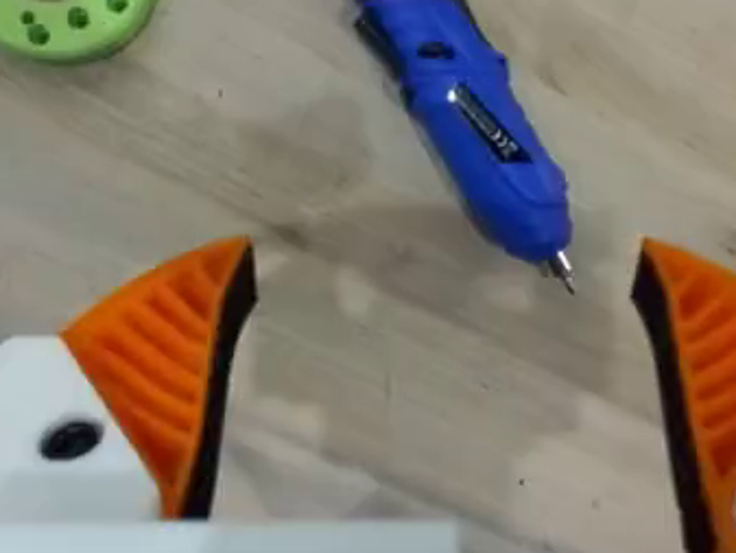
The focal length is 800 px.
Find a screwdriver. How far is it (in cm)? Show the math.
Position in the image: (420, 29)
Edges: (413, 117), (506, 60)
Apparent span = √((506 - 413)² + (117 - 60)²) = 109 px
Actual span ≈ 5.5 cm
Depth = focal length · actual span / apparent span = 800 · 5.5 / 109 = 40.4 cm
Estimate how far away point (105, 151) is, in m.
0.401
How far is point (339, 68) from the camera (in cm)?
42.2
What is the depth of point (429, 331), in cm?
43.0
